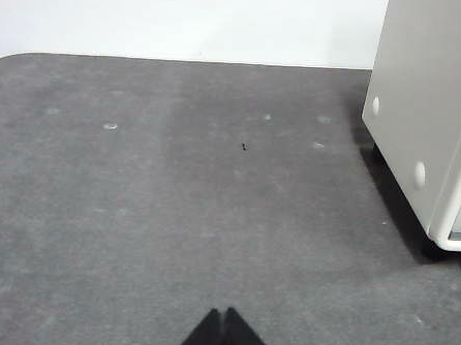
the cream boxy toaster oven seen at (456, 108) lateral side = Right.
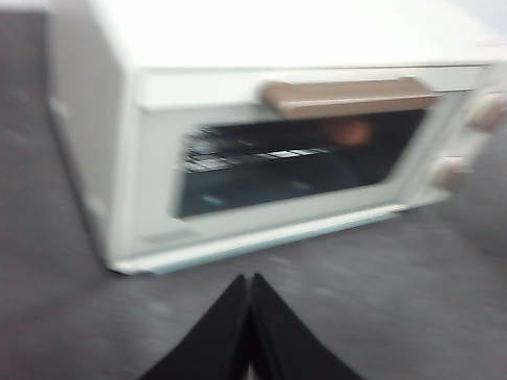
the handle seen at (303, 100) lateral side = Right.
